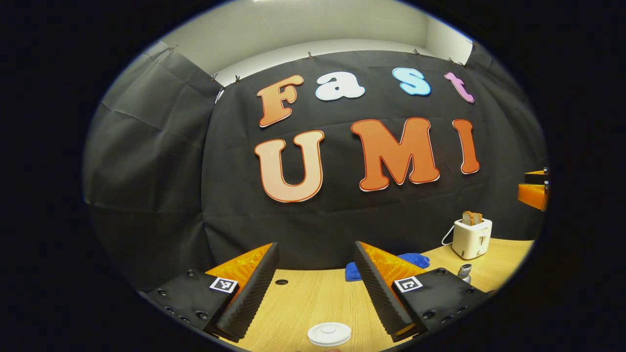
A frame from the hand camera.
Q: What margin of depth does pixel (242, 206) have over pixel (416, 171)?
[A] 8.3 centimeters [B] 11.9 centimeters [C] 17.1 centimeters [D] 5.7 centimeters
A: B
Q: Range to pixel (289, 77)?
[A] 159.7 centimeters [B] 69.1 centimeters [C] 45.5 centimeters [D] 105.1 centimeters
A: B
Q: Say the depth of pixel (357, 109).
[A] 27.5 centimeters [B] 40.8 centimeters [C] 60.6 centimeters [D] 90.1 centimeters
A: C
Q: Judge whether pixel (333, 161) lies more than 28 centimeters away from the camera.
[A] No [B] Yes
A: B
Q: Tell me the distance from the camera to pixel (202, 81).
[A] 60.2 centimeters [B] 42.4 centimeters
A: A
Q: Is pixel (341, 238) less than 77 centimeters away from where the picture was taken?
[A] Yes [B] No
A: A
Q: distance pixel (242, 206) and pixel (289, 77)
[A] 43.1 centimeters [B] 80.4 centimeters
A: B
